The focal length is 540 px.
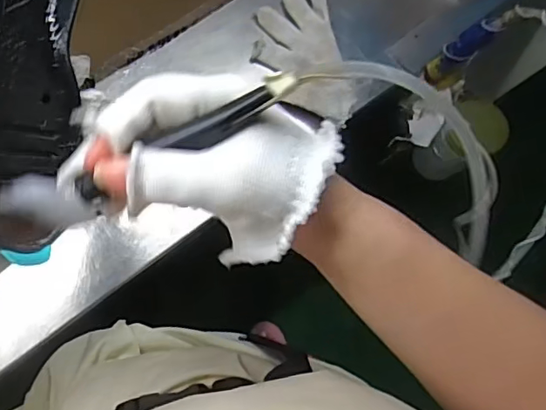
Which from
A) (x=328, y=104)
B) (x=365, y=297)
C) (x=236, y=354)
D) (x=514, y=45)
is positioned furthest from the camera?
(x=514, y=45)

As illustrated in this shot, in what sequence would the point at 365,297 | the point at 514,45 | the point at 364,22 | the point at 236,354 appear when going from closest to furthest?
the point at 365,297 < the point at 236,354 < the point at 364,22 < the point at 514,45

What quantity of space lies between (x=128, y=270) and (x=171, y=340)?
0.588ft

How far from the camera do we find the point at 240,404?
259 millimetres

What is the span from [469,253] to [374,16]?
52.2 centimetres

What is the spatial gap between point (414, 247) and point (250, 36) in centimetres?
48.8

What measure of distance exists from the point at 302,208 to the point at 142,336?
247 millimetres

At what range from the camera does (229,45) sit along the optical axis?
68.6cm

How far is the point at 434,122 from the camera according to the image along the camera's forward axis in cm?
78.1

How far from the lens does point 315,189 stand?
245mm

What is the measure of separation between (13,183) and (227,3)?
522 millimetres

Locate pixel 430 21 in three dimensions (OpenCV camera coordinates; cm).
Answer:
(20.8, -24.8, 77.0)

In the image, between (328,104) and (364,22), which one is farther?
(364,22)

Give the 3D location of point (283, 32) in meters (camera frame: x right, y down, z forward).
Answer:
(0.012, -0.220, 0.697)

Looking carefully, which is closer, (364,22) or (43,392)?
(43,392)

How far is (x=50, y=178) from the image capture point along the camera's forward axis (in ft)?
0.817

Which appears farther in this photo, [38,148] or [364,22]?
[364,22]

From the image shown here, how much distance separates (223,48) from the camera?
684 mm

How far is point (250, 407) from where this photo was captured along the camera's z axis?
25.4 centimetres

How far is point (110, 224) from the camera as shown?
60.4 cm

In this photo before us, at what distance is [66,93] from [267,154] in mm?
132

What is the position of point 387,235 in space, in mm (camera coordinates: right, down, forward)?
(53, 14, 272)

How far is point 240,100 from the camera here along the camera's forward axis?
245 mm
